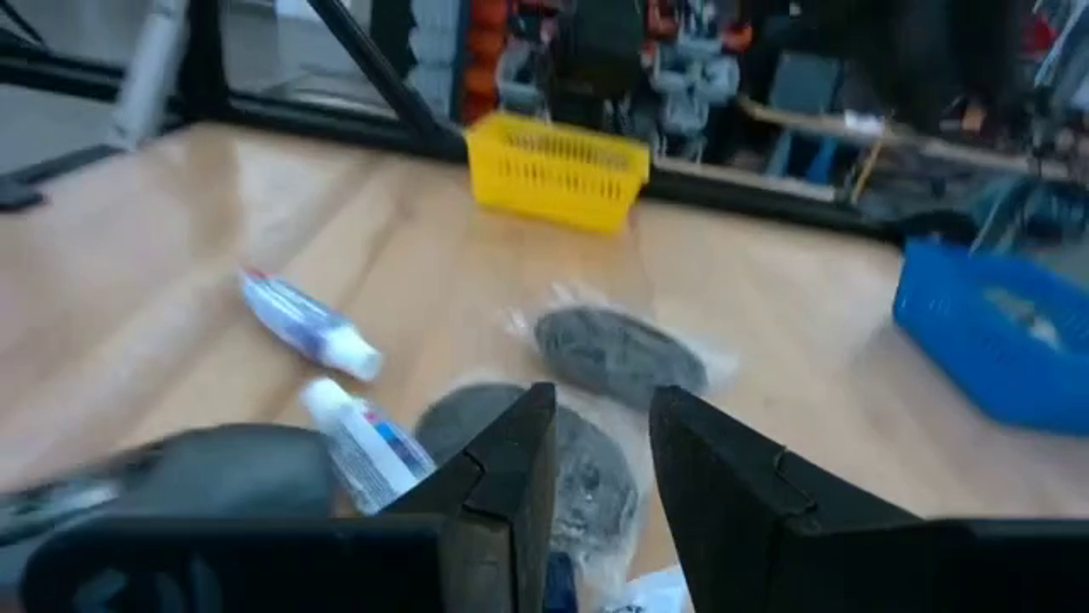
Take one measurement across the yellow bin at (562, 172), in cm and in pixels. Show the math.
Real size ≈ 13.6 cm
Edge pixels: (470, 153), (636, 191)
Apparent size = sqrt((636 - 470)^2 + (191 - 153)^2) = 170 px
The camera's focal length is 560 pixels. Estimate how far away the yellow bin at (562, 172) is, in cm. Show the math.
Depth = focal length * real size / apparent size = 560 * 13.6 / 170 = 44.8 cm
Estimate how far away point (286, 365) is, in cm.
26.2
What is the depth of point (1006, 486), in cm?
27.9
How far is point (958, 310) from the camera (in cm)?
35.5
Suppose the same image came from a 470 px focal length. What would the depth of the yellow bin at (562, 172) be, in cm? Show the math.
Depth = focal length * real size / apparent size = 470 * 13.6 / 170 = 37.6 cm
